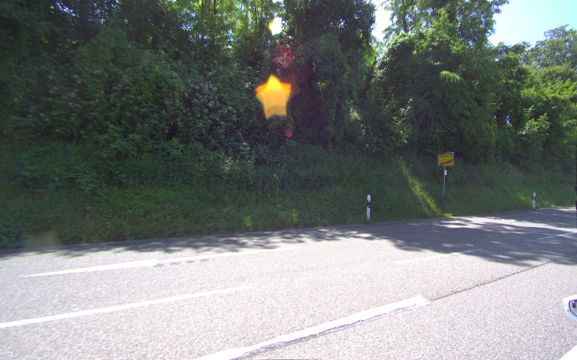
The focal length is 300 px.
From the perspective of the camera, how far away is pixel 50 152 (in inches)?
378

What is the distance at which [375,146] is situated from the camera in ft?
54.3

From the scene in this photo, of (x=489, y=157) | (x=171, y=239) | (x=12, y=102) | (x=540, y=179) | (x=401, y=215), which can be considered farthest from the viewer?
(x=540, y=179)

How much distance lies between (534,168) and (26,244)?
107 feet

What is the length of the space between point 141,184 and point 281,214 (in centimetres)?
479

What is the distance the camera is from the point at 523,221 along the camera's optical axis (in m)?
12.2

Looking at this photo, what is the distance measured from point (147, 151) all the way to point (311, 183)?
6.43 metres

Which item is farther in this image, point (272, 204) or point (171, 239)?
point (272, 204)

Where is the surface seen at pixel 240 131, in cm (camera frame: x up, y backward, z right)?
(221, -1352, -229)

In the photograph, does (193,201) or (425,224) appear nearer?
(193,201)

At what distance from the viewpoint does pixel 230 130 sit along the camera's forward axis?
12.9m

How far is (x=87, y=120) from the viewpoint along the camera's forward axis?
1026cm

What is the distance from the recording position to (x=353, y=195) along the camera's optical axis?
13048mm

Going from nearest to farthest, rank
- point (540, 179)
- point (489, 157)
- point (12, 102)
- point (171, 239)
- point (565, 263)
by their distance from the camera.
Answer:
point (565, 263), point (171, 239), point (12, 102), point (489, 157), point (540, 179)

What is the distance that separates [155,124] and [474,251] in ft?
35.0

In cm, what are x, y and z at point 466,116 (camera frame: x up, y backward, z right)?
(405, -1886, 1121)

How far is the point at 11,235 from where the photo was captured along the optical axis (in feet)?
22.9

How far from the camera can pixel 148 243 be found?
7745 millimetres

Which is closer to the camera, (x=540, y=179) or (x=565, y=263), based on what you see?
(x=565, y=263)

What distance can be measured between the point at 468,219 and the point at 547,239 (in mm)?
4726

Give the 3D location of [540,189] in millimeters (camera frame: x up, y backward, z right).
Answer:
(-523, -23078, 19448)

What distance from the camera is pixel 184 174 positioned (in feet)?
34.3

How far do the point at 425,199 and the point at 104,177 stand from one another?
14.0m
